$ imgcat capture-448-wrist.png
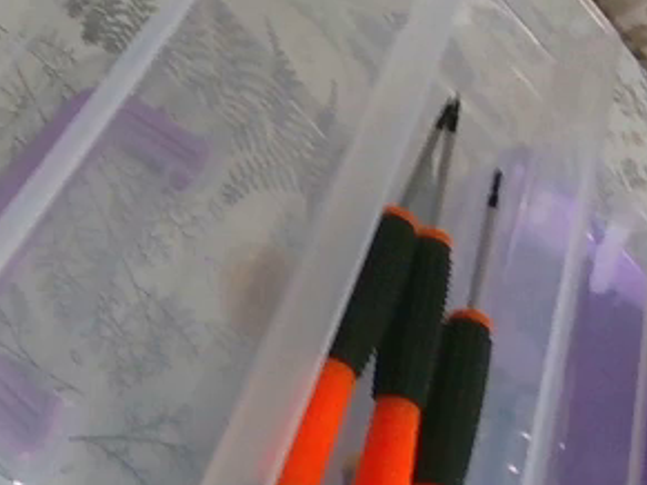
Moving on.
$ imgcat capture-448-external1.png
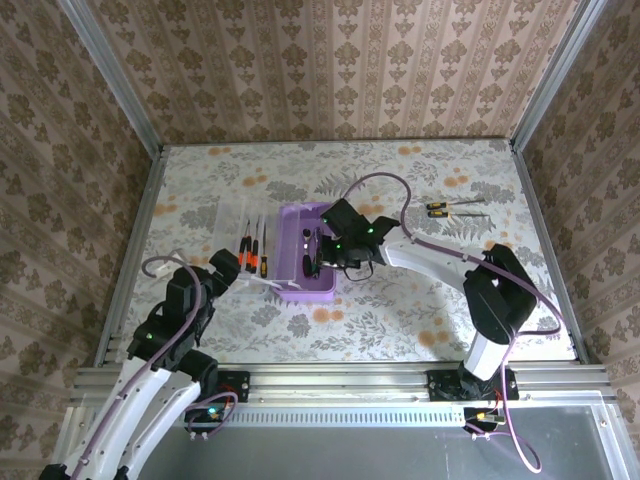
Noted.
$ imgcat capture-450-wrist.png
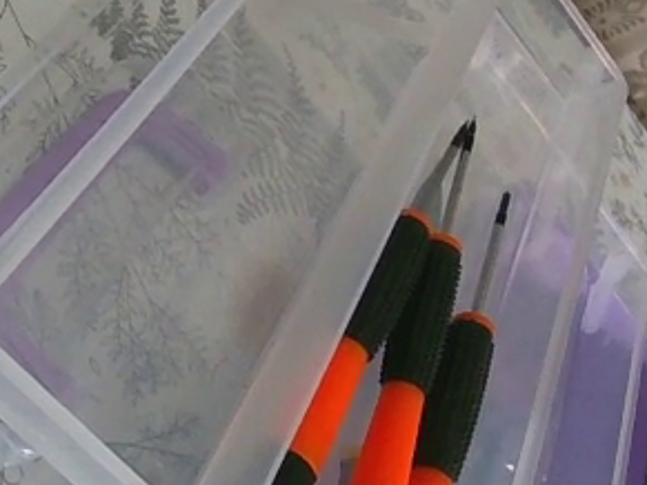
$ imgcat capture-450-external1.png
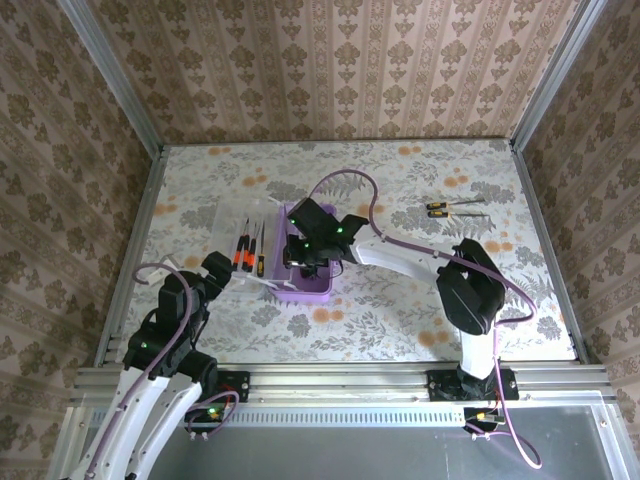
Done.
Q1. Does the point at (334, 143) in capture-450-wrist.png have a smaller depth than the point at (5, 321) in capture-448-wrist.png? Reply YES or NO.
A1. NO

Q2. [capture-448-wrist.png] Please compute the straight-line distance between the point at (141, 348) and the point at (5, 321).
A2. 5.0 centimeters

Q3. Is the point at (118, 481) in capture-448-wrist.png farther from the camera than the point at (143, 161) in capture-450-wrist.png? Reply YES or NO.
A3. NO

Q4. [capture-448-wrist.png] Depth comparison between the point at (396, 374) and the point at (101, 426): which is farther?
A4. the point at (101, 426)

